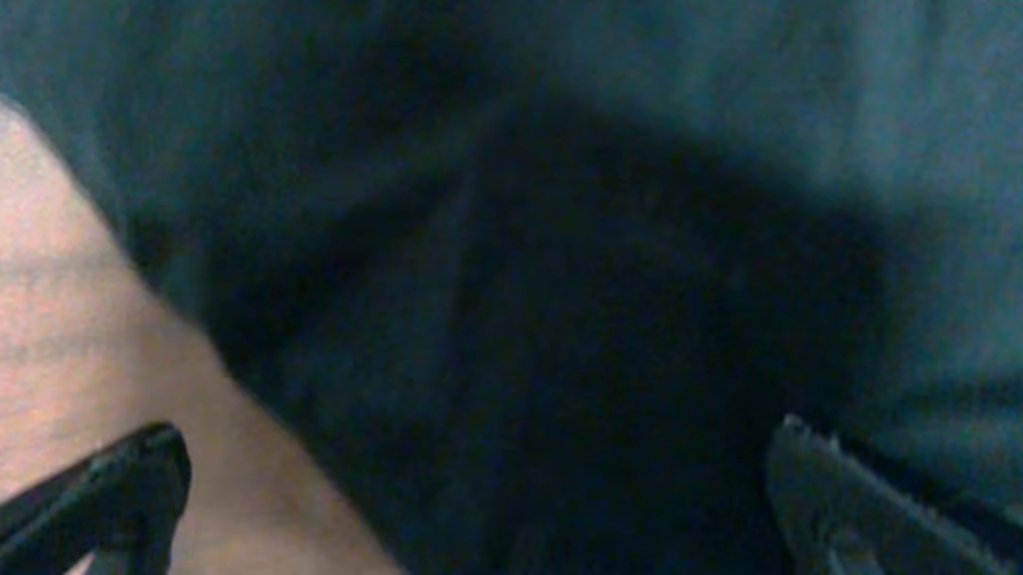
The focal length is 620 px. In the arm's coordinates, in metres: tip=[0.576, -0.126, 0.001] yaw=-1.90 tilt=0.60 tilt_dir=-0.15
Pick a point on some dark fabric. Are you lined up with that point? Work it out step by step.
Dark fabric: at (585, 173)
Where the gripper would land, going straight down: (479, 445)
Error right in the image ≈ 0.018 m
Error up in the image ≈ 0.045 m
Image right, in the arm's axes = (cos(yaw), sin(yaw)) = (cos(-1.90), sin(-1.90)) = (-0.323, -0.946)
Image up, in the arm's axes = (-sin(yaw), cos(yaw)) = (0.946, -0.323)
Move = error right × image right + error up × image up = 0.018 × (-0.323, -0.946) + 0.045 × (0.946, -0.323) = (0.037, -0.032) m
New position = tip + move = (0.576, -0.126) + (0.037, -0.032) = (0.613, -0.158) m
Distance to move = √(0.037² + (-0.032)²) = 0.049 m
Lined up (within 0.02 m)? 0.049 ≥ 0.02, so no
